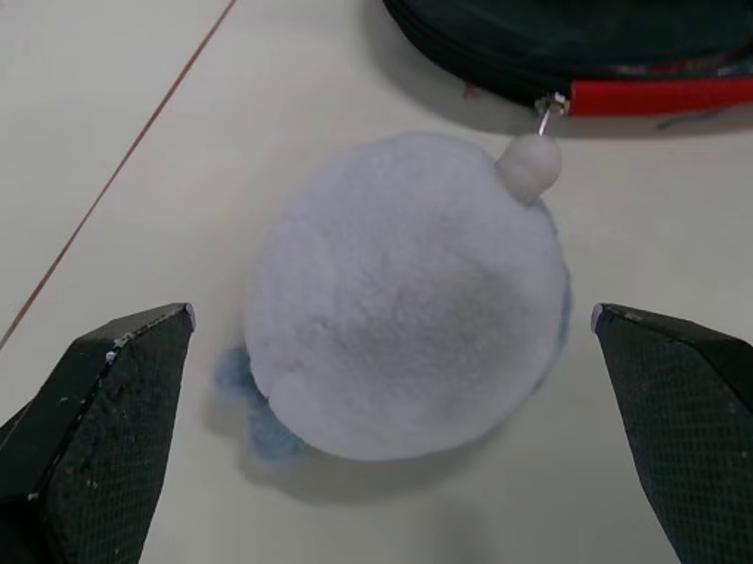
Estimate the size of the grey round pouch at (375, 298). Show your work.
Real size ≈ 7.6 cm
Edges: (246, 302), (571, 292)
Apparent size = √((571 - 246)² + (302 - 292)²) = 325 px
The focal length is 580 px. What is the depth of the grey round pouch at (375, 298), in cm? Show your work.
Distance = focal length × real size / apparent size = 580 × 7.6 / 325 = 13.6 cm
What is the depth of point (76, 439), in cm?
6.2
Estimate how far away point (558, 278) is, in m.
0.129
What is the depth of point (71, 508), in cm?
6.1
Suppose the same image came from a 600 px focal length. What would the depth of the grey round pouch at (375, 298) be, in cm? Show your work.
Distance = focal length × real size / apparent size = 600 × 7.6 / 325 = 14.0 cm
